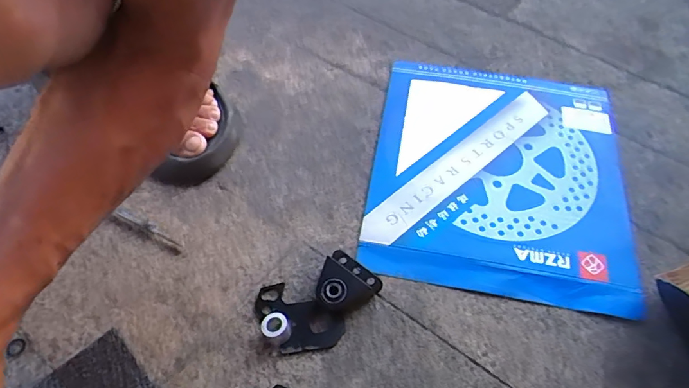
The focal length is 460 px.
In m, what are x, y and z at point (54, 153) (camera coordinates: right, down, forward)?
(-0.168, -0.023, 0.268)

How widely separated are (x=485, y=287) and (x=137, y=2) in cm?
32.8

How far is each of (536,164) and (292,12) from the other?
351 mm

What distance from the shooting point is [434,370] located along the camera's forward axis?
1.167 feet

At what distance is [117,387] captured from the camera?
0.33m

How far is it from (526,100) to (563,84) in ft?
0.16

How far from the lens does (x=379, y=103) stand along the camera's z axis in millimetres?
507

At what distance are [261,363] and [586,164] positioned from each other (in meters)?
0.35

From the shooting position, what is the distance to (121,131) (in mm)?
278

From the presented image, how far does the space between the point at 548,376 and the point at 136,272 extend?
0.34m

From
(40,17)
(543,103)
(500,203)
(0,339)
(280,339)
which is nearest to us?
(40,17)

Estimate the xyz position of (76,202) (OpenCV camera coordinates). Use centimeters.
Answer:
(-15.5, 0.5, 26.7)

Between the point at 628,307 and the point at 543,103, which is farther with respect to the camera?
the point at 543,103

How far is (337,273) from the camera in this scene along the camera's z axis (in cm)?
36.9

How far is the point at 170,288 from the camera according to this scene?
0.39 metres

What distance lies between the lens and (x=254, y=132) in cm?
47.8

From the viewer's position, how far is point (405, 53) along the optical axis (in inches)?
21.26

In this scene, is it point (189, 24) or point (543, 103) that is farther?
point (543, 103)

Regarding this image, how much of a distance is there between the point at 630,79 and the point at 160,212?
0.52 metres

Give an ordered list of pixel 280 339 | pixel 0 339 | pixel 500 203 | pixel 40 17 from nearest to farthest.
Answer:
pixel 40 17, pixel 0 339, pixel 280 339, pixel 500 203

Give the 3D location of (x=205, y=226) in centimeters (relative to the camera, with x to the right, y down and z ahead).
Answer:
(-12.7, 3.0, 42.1)

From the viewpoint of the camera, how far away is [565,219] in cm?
42.1

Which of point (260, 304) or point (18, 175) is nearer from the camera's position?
point (18, 175)
